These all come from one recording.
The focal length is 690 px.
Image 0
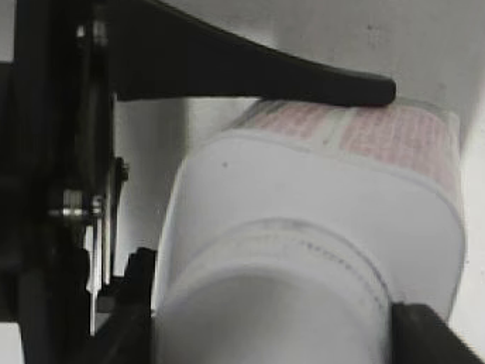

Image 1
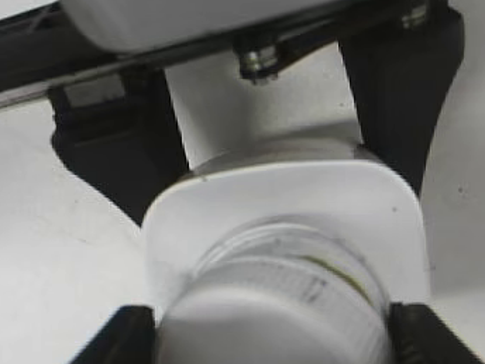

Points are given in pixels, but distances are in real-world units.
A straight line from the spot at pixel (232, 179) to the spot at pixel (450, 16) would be 6.5 centimeters long.
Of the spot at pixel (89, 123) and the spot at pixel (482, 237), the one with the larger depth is the spot at pixel (482, 237).
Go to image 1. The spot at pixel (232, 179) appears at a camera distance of 13.9 centimeters.
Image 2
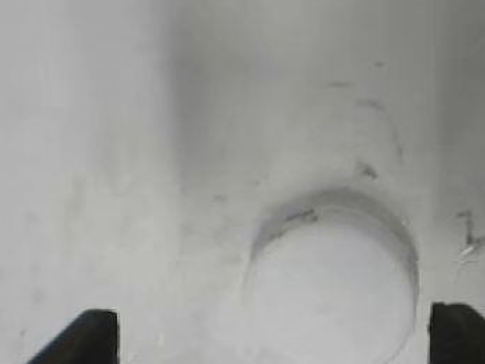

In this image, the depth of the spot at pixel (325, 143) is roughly 14.4 centimeters.
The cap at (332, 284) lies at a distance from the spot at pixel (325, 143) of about 3.1 centimeters.
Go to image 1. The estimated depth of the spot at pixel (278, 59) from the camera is 14.8 centimeters.
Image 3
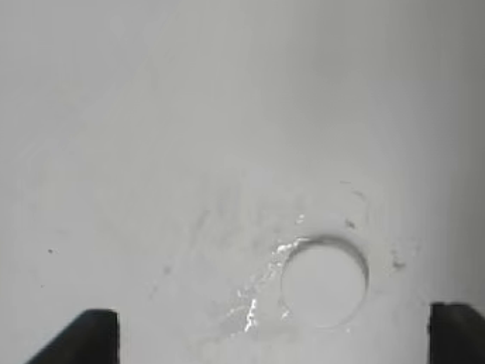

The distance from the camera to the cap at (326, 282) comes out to 31.4 centimeters.
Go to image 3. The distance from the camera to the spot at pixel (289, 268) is 31.7 centimeters.
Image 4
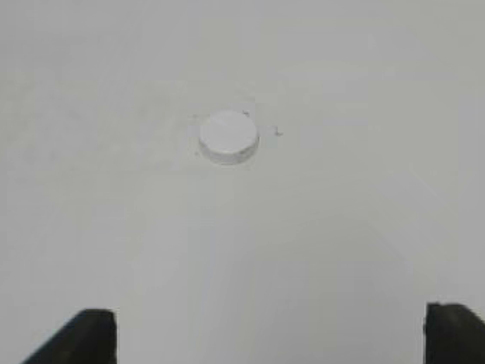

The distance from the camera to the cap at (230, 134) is 46.4 centimeters.
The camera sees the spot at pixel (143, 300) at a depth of 38.7 centimeters.
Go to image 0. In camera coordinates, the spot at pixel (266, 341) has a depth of 10.9 centimeters.
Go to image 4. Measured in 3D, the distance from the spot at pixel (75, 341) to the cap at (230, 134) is 36.6 centimeters.
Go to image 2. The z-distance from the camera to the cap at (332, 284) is 15.1 centimeters.
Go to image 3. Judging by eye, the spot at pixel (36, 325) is 35.0 centimeters from the camera.
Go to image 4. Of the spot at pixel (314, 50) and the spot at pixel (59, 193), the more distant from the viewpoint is the spot at pixel (314, 50).
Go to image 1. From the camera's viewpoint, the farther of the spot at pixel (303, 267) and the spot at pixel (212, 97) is the spot at pixel (212, 97).
